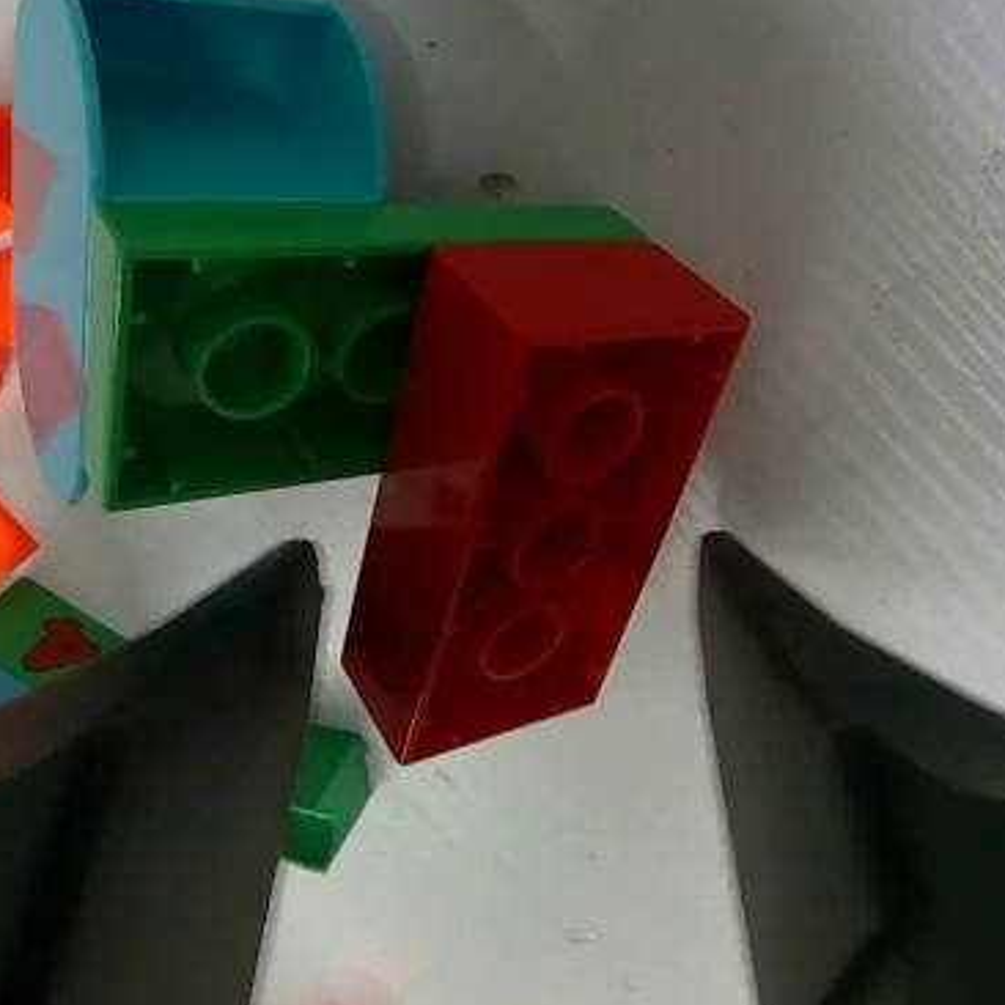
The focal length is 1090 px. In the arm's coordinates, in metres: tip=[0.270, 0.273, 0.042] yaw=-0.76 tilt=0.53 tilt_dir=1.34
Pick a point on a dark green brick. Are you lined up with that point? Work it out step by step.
Dark green brick: at (253, 385)
Going straight down, the gripper lands at: (508, 560)
Offset right in the image ≈ -0.019 m
Offset up in the image ≈ 0.034 m
Image right, in the arm's axes = (cos(yaw), sin(yaw)) = (cos(-0.76), sin(-0.76)) = (0.725, -0.689)
Image up, in the arm's axes = (-sin(yaw), cos(yaw)) = (0.689, 0.725)
Move = offset right · image right + offset up · image up = -0.019 · (0.725, -0.689) + 0.034 · (0.689, 0.725) = (0.010, 0.038) m
Target = tip + move = (0.270, 0.273) + (0.010, 0.038) = (0.280, 0.311) m
Length of the move = √(0.010² + 0.038²) = 0.039 m
Lined up (within 0.02 m)? 0.039 ≥ 0.02, so no
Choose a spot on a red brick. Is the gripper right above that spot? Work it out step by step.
Red brick: at (542, 495)
Going straight down, the gripper lands at: (508, 560)
Offset right in the image ≈ 0.011 m
Offset up in the image ≈ 0.022 m
Image right, in the arm's axes = (cos(yaw), sin(yaw)) = (cos(-0.76), sin(-0.76)) = (0.725, -0.689)
Image up, in the arm's axes = (-sin(yaw), cos(yaw)) = (0.689, 0.725)
Move = offset right · image right + offset up · image up = 0.011 · (0.725, -0.689) + 0.022 · (0.689, 0.725) = (0.023, 0.008) m
Target = tip + move = (0.270, 0.273) + (0.023, 0.008) = (0.293, 0.281) m
Length of the move = √(0.023² + 0.008²) = 0.024 m
Lined up (within 0.02 m)? 0.024 ≥ 0.02, so no
